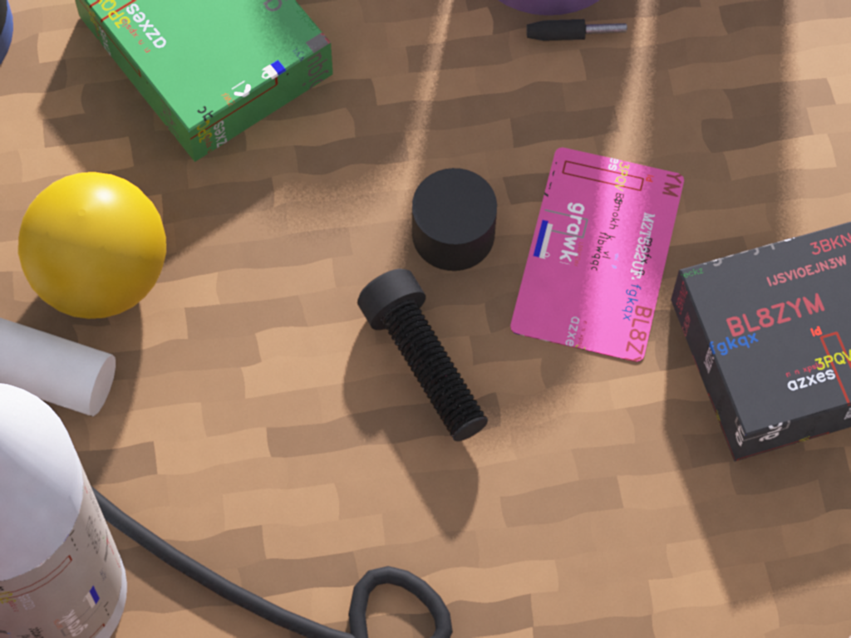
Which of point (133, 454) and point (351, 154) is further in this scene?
point (351, 154)

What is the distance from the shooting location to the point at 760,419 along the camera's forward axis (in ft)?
2.560

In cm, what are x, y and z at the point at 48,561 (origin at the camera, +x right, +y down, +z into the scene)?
(-12.1, 7.8, 67.0)

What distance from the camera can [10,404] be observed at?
64.2cm

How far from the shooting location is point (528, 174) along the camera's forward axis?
855 mm

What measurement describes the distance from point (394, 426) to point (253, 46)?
0.549 feet

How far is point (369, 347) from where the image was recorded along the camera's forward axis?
0.823 metres

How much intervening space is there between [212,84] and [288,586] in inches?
8.10

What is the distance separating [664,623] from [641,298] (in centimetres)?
13.3

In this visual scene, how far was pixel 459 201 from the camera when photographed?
2.695 feet

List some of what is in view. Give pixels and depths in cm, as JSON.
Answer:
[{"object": "bolt", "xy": [421, 349], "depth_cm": 80.3}, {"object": "card", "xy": [597, 254], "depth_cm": 83.9}]

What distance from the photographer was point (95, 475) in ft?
2.627

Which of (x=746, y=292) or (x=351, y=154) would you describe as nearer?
(x=746, y=292)

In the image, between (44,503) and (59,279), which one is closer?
(44,503)

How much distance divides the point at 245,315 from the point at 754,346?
7.87 inches

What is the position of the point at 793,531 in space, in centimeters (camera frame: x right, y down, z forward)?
(14.0, 8.1, 79.4)

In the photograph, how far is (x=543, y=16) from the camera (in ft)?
2.905

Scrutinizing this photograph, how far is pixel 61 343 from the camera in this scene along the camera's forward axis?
0.798 meters
